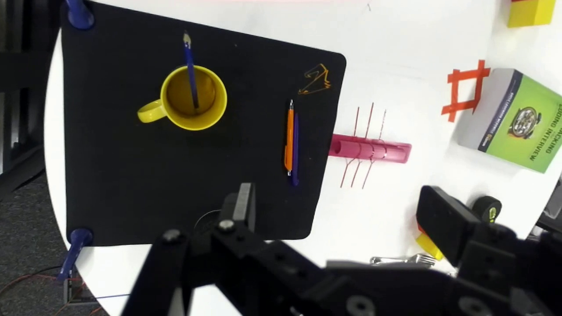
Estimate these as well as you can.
Input: Which is further into the scene, the mat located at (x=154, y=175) or the pink holder?
Output: Looks like the pink holder.
Input: Set the gripper width for the pink holder: how wide is it, in cm?
Output: I'd estimate 4.4 centimeters.
Input: The purple pen located at (x=296, y=153) to the pink holder located at (x=373, y=149), how far, in cm?
Output: 15.6 centimeters
Input: distance from camera to the purple pen, in cm?
Output: 54.8 centimeters.
